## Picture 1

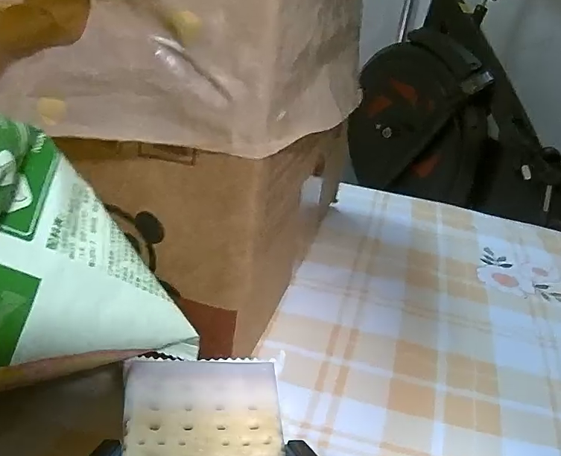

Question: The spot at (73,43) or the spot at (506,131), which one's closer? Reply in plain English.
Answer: Between the spot at (506,131) and the spot at (73,43), the one that comes first in depth is the spot at (73,43).

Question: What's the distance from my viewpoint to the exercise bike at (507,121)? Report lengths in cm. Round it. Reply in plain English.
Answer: The exercise bike at (507,121) has a depth from the camera of 111 cm.

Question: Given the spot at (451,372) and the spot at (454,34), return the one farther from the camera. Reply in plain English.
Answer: Comparing the spot at (451,372) with the spot at (454,34), the object at greater depth is the spot at (454,34).

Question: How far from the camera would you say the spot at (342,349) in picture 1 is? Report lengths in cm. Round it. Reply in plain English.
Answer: The spot at (342,349) in picture 1 appears at a camera distance of 24 cm.

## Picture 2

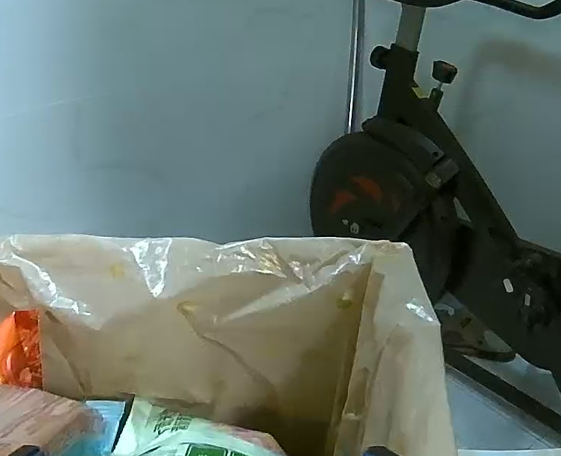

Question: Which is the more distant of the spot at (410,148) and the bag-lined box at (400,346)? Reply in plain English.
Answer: Between the spot at (410,148) and the bag-lined box at (400,346), the more distant from the lens is the spot at (410,148).

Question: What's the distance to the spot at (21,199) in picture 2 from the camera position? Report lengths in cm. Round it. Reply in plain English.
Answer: From where the picture was taken, the spot at (21,199) in picture 2 is about 111 cm away.

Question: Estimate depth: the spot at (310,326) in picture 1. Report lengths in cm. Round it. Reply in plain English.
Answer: The spot at (310,326) in picture 1 lies at roughly 25 cm from the camera.

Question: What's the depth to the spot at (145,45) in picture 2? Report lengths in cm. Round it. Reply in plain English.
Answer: From the lens, the spot at (145,45) in picture 2 is about 121 cm away.

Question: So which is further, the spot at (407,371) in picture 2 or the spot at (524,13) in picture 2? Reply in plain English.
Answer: Given the spot at (407,371) in picture 2 and the spot at (524,13) in picture 2, the farther one from the lens is the spot at (524,13) in picture 2.

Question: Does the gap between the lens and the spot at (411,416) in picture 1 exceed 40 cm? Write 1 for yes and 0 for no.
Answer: 0

